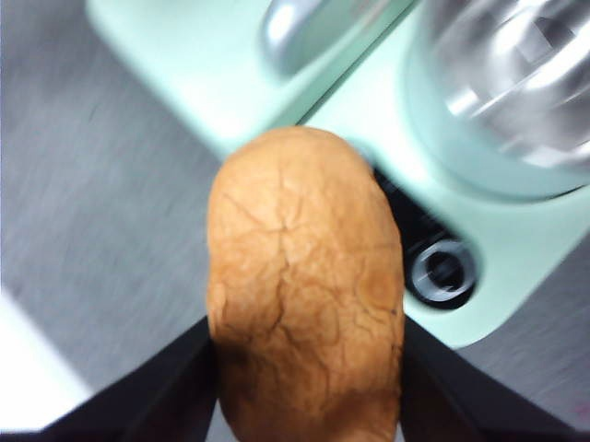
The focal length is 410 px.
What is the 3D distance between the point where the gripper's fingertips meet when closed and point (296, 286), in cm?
3.5

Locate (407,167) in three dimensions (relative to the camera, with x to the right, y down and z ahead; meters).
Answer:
(0.069, -0.035, 0.274)

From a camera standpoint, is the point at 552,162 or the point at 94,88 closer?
the point at 552,162

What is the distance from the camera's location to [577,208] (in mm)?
260

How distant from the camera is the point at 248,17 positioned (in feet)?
0.854

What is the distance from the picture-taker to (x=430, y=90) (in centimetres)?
20.3

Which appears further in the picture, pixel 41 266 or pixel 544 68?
pixel 41 266

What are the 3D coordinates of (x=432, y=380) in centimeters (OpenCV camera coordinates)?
(2.5, 3.1, 8.0)

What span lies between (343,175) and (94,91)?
0.344 m

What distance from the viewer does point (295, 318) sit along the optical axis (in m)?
0.091

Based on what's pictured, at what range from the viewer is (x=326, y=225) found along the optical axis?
9.4cm

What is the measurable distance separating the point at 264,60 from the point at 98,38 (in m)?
0.221

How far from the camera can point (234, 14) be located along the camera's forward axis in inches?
10.31

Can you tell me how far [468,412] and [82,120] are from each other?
0.386 m

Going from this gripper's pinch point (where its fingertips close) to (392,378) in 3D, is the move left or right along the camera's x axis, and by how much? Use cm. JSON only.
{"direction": "right", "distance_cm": 1.9}

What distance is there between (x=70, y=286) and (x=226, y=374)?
0.307 metres

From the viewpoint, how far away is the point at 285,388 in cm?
9.0

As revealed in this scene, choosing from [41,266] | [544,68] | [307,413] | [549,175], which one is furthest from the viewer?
[41,266]

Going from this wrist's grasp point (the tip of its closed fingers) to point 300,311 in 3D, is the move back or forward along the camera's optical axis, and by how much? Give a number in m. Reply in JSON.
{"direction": "back", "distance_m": 0.032}

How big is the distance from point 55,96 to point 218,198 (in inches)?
13.74

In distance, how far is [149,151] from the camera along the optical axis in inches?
13.98

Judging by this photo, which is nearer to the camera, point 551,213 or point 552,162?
point 552,162

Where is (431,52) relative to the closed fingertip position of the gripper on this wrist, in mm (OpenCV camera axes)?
(58, -106, 68)

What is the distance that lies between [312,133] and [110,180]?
0.299 meters

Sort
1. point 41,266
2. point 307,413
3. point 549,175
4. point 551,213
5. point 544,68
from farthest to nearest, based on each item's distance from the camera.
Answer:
point 41,266 > point 551,213 > point 549,175 > point 544,68 > point 307,413

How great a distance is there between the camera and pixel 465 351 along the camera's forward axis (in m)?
0.310

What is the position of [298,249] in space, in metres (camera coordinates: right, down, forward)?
(-0.001, 0.007, 0.092)
